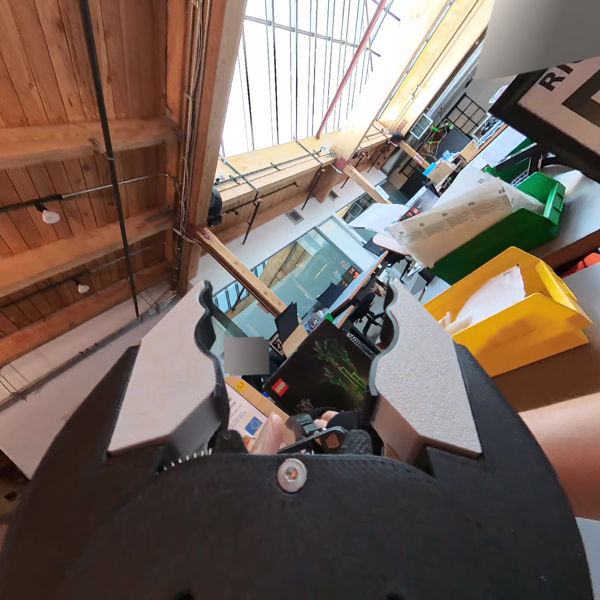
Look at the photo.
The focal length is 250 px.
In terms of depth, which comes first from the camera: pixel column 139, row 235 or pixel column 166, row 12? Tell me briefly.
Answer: Pixel column 166, row 12, I think.
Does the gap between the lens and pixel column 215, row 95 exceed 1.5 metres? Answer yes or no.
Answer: Yes
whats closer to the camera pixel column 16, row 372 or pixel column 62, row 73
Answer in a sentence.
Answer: Pixel column 62, row 73 sits closer.
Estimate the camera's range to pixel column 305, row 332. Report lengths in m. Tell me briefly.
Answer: Roughly 2.29 metres from the viewpoint.
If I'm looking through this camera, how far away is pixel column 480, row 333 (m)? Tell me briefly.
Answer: Close to 0.39 metres.
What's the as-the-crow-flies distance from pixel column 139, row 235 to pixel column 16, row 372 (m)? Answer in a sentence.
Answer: It's about 2.59 metres.
